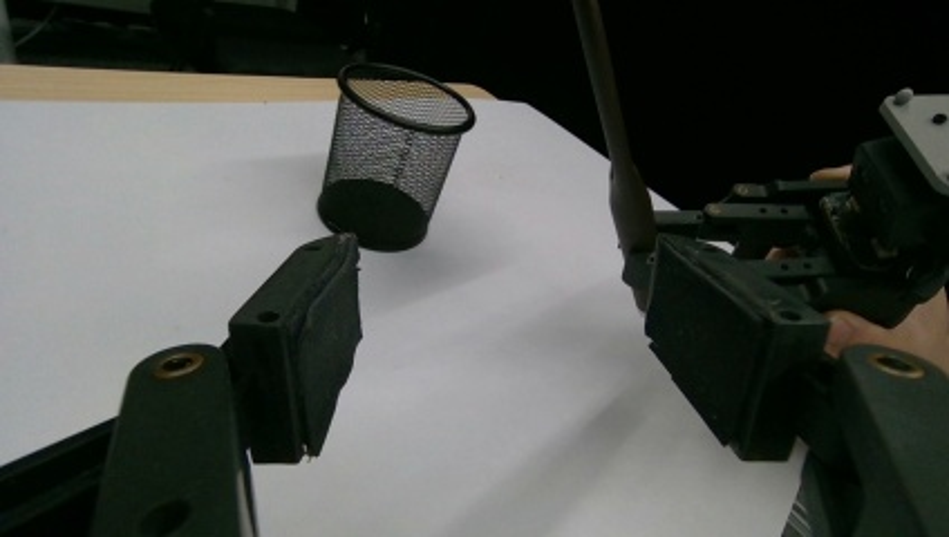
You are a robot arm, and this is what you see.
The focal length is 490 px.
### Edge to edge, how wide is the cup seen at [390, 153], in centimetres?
7.5 centimetres.

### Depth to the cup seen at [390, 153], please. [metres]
0.292 metres.

